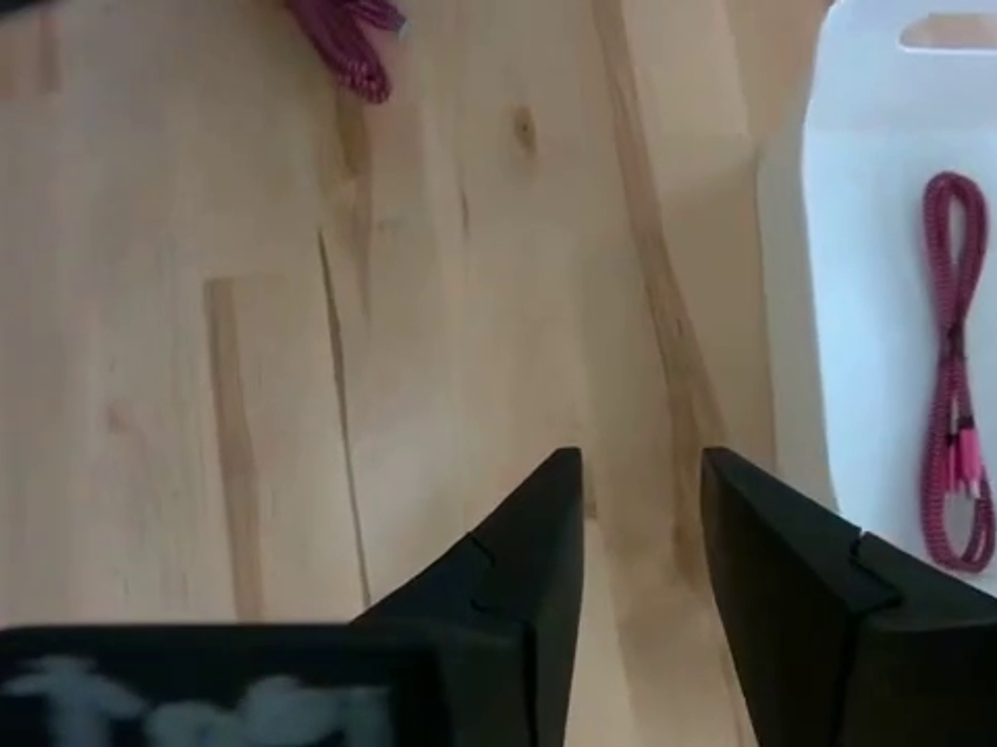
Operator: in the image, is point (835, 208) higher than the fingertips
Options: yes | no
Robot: yes
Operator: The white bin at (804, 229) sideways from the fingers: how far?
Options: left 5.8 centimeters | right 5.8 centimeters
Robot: right 5.8 centimeters
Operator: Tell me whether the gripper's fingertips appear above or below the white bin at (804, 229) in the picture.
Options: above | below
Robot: below
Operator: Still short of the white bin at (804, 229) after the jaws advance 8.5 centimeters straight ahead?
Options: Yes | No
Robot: Yes
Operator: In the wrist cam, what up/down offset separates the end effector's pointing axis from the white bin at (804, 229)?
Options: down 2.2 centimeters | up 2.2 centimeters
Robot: up 2.2 centimeters
